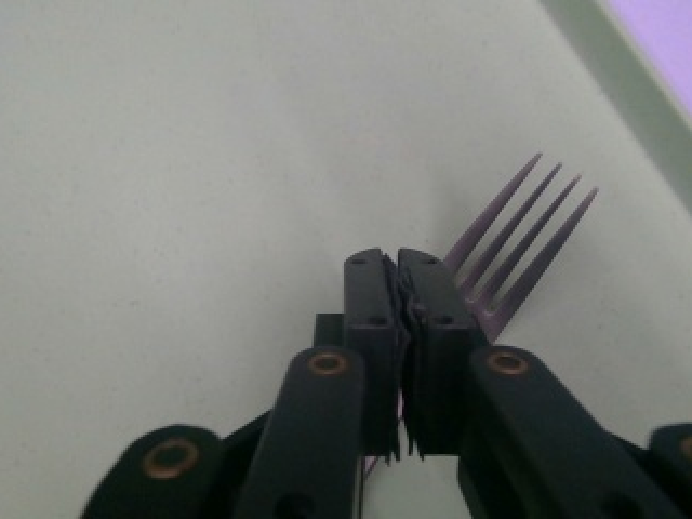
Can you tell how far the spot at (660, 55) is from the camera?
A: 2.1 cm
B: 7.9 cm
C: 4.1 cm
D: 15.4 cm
D
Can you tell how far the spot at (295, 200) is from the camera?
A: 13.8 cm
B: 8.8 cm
A
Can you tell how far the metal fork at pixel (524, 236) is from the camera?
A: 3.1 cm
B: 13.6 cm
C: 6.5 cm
B
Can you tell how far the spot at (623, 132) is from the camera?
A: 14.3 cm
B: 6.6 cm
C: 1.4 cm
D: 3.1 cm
A
